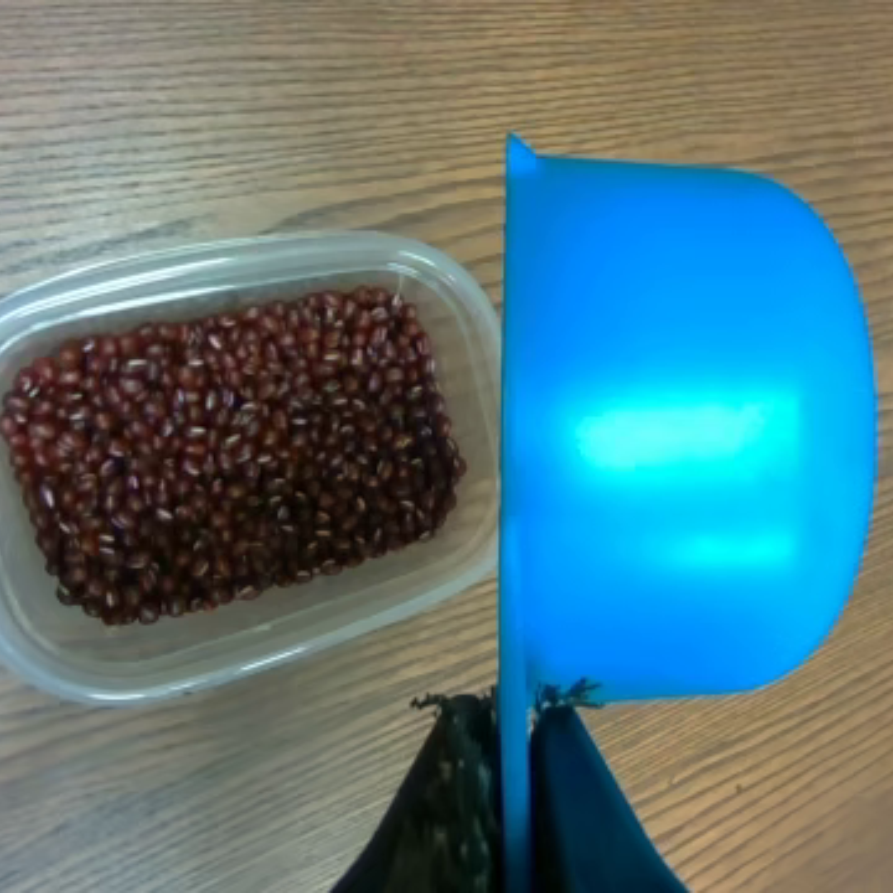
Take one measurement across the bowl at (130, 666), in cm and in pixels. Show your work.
Actual size ≈ 13.1 cm
Edges: (174, 252), (271, 665)
Apparent size = sqrt((271 - 174)^2 + (665 - 252)^2) = 424 px
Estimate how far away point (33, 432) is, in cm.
23.1
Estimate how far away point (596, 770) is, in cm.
7.2
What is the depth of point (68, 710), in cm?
27.1
